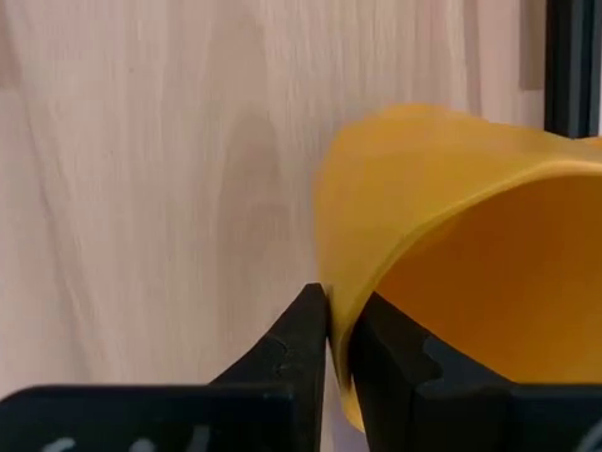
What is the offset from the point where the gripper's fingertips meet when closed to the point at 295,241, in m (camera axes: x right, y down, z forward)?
(-0.013, -0.012, 0.086)

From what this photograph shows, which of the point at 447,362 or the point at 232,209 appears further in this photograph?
the point at 232,209

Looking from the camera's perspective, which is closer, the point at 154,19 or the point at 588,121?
the point at 154,19

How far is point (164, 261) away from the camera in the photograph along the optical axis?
0.189 meters

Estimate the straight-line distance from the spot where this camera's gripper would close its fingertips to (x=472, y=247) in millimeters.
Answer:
65

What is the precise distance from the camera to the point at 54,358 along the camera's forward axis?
232 millimetres

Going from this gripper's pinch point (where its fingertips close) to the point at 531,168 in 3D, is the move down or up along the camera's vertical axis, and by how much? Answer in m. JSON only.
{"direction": "up", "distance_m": 0.031}

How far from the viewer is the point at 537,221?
134 mm

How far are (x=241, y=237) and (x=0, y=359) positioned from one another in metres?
0.162

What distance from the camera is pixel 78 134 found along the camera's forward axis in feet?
0.578

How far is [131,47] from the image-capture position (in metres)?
0.174

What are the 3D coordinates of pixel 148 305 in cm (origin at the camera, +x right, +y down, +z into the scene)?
(-7.1, 3.7, 19.0)

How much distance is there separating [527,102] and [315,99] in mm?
139

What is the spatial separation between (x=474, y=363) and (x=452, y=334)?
0.078 metres

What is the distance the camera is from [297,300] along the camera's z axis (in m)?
0.095

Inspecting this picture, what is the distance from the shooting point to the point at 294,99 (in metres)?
0.185

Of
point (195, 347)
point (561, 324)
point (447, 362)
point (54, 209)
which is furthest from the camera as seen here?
point (54, 209)

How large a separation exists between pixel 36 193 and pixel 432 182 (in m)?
0.213

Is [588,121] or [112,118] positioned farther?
[588,121]

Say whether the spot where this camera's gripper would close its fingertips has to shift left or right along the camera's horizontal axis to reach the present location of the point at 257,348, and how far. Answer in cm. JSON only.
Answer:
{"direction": "left", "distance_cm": 1.8}

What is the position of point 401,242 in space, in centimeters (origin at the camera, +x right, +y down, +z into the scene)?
(2.0, 0.3, 8.2)

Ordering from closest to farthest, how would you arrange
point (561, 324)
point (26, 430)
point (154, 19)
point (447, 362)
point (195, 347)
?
point (26, 430)
point (447, 362)
point (561, 324)
point (154, 19)
point (195, 347)

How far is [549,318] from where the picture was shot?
131 mm

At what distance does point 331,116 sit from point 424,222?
0.119 meters

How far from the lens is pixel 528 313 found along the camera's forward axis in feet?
0.444

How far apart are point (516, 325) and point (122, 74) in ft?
0.598

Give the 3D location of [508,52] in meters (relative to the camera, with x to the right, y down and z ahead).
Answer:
(0.119, -0.099, 0.233)
